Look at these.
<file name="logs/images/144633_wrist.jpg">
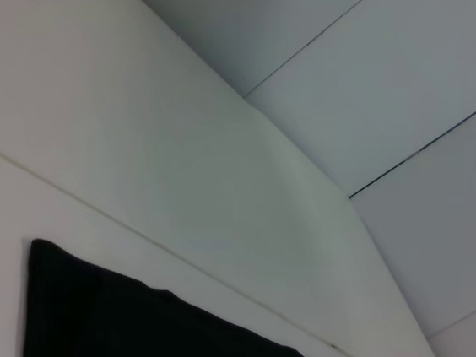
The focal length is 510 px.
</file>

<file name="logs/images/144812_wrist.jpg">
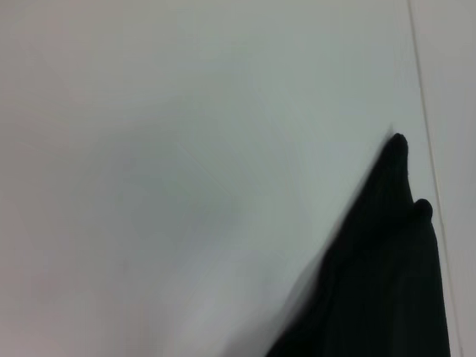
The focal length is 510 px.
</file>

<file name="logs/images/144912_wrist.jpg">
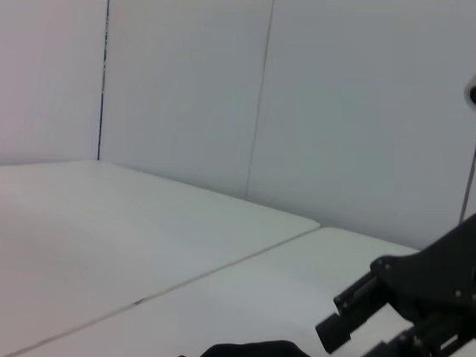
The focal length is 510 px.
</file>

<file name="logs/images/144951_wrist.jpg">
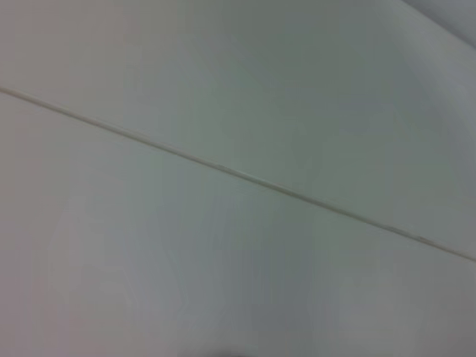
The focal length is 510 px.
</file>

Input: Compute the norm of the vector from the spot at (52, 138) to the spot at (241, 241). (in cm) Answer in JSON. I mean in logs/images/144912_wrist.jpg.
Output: {"value_cm": 56.3}
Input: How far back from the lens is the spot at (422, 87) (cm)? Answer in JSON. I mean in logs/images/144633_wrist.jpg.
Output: {"value_cm": 115.2}
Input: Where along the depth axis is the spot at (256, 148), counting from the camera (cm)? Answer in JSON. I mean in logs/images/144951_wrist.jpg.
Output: {"value_cm": 34.4}
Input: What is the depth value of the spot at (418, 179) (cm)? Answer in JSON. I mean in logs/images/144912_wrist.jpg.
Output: {"value_cm": 84.9}
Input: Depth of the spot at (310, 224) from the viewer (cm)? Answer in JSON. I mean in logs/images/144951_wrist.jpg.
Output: {"value_cm": 32.3}
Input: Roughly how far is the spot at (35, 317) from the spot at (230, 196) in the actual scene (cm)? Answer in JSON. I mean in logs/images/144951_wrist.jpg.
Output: {"value_cm": 13.6}
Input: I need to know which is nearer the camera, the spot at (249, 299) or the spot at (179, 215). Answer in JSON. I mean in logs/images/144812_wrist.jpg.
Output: {"value": "spot at (179, 215)"}
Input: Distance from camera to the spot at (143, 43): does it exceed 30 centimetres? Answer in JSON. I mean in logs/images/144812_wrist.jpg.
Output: {"value": false}
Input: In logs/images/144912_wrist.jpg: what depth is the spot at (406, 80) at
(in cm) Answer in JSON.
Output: {"value_cm": 83.8}
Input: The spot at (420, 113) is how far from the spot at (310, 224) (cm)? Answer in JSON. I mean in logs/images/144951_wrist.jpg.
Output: {"value_cm": 31.8}
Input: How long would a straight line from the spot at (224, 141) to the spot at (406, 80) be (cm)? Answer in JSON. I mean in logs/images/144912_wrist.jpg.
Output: {"value_cm": 36.3}
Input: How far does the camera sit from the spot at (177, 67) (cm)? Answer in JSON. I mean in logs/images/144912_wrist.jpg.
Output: {"value_cm": 106.2}
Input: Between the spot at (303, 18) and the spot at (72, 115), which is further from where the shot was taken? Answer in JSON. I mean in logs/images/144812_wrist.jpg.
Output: {"value": "spot at (303, 18)"}
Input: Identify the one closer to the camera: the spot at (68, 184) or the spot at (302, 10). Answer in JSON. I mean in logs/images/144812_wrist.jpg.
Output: {"value": "spot at (68, 184)"}
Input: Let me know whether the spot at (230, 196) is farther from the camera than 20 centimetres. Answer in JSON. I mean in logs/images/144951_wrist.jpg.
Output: {"value": true}
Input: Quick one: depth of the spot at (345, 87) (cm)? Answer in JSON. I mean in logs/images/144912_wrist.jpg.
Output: {"value_cm": 89.1}
